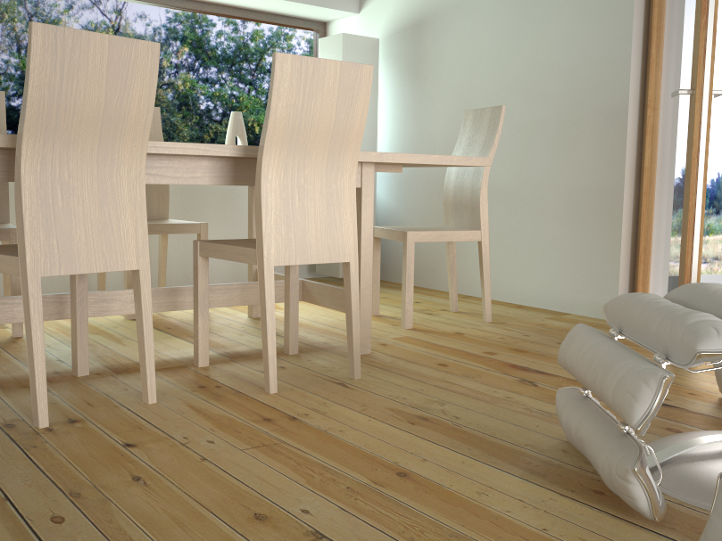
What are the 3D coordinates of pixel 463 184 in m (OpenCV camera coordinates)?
(0.49, -0.41, 3.78)

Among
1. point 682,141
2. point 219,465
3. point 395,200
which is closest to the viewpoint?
point 219,465

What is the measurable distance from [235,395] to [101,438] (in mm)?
490

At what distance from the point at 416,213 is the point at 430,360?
2193 mm

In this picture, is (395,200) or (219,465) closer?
(219,465)

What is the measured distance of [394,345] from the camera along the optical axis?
125 inches

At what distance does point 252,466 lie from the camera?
1.80 m

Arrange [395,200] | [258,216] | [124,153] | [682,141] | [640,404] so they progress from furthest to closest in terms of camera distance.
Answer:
1. [395,200]
2. [682,141]
3. [258,216]
4. [124,153]
5. [640,404]

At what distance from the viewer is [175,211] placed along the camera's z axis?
474 centimetres

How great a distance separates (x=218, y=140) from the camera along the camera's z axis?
17.4ft

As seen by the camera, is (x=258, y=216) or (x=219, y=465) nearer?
(x=219, y=465)

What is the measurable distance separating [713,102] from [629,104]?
18.3 meters

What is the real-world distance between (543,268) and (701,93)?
1499 mm

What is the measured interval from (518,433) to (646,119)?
220cm

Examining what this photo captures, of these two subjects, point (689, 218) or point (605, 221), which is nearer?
point (689, 218)

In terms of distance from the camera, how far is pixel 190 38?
5136 millimetres

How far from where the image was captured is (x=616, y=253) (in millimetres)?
3789

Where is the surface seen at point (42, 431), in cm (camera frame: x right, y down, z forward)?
(-81, 41, 203)

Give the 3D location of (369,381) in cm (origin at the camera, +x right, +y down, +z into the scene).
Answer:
(3, 36, 259)

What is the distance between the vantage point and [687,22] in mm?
3045

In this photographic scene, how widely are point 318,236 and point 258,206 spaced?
223 mm

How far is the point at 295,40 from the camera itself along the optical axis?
18.3ft

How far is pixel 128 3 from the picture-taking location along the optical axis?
16.0 feet
